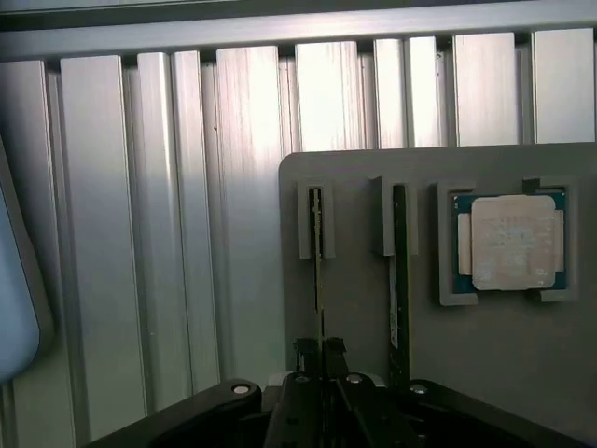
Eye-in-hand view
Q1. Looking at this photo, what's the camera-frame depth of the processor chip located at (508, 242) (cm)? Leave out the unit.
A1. 16.6

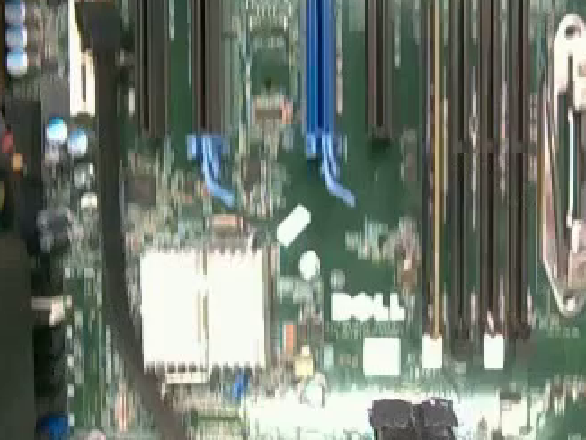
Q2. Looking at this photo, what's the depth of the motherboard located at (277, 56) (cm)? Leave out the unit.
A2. 25.3

